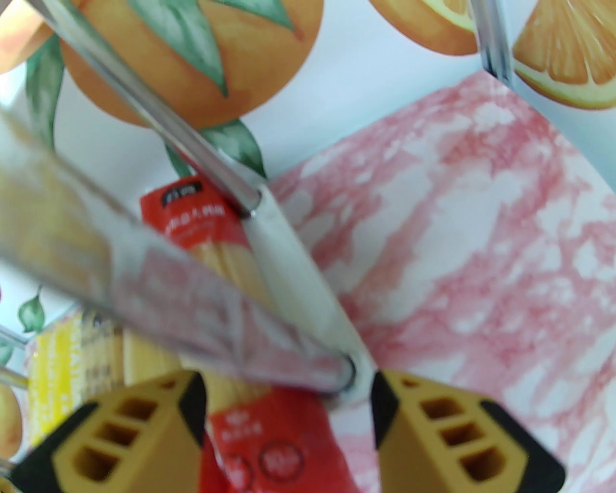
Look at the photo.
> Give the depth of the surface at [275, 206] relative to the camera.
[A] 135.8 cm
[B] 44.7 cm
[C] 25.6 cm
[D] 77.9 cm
[C] 25.6 cm
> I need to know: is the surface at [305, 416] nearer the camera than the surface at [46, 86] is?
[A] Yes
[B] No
[A] Yes
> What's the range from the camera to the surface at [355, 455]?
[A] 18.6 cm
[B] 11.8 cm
[A] 18.6 cm
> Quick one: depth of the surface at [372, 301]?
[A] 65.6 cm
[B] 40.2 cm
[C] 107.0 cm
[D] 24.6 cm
[D] 24.6 cm
